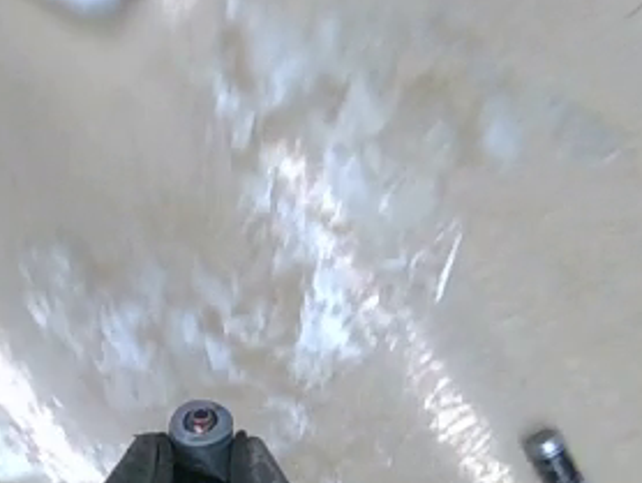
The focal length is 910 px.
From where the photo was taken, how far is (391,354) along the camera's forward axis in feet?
0.859

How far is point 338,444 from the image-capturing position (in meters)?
0.260

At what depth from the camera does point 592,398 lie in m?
0.269

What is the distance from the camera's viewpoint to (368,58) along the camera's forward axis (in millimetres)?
260

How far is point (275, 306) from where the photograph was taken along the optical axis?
10.16 inches

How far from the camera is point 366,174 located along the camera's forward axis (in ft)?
0.855

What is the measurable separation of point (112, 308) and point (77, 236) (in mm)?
22

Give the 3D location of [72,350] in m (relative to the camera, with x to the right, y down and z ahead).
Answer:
(-0.071, 0.031, 0.252)

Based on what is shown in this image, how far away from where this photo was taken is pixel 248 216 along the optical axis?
0.257 metres

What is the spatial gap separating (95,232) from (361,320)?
0.079m

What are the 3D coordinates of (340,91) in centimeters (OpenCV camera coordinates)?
(0.5, -4.1, 25.9)

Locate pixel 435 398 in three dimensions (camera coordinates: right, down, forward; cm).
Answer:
(3.2, 4.5, 26.3)

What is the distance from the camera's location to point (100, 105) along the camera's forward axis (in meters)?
0.252

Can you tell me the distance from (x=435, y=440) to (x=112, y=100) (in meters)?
0.133

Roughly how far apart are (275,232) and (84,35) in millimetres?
75

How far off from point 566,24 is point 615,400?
107 mm

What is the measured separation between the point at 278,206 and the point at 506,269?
6.7 cm

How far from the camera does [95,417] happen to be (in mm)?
252
